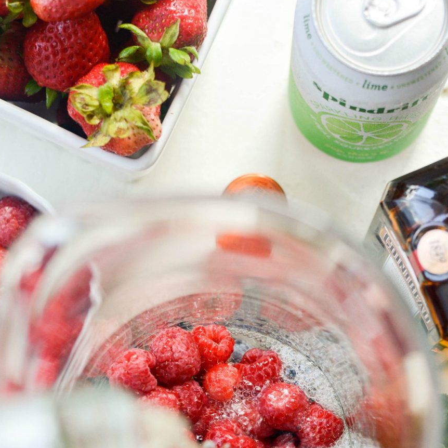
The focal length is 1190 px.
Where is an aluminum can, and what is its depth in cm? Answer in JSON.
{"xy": [371, 49], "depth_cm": 47.6}
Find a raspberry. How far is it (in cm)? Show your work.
Pixel: (174, 355)
Edge pixels: (171, 328), (177, 383)
Apparent size = √((177 − 171)² + (383 − 328)²) = 55 px
Actual size ≈ 2.2 cm
Distance = focal length × actual size ÷ apparent size = 1190 × 2.2 ÷ 55 = 47.6 cm
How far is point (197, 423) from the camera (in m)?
0.483
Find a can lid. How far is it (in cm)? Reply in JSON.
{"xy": [384, 6], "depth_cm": 47.9}
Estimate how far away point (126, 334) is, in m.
0.493
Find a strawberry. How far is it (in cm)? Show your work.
Pixel: (118, 107)
Edge pixels: (71, 88), (160, 124)
Apparent size = √((160 − 71)² + (124 − 88)²) = 96 px
Actual size ≈ 4.1 cm
Distance = focal length × actual size ÷ apparent size = 1190 × 4.1 ÷ 96 = 50.8 cm
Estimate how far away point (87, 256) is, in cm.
42.8
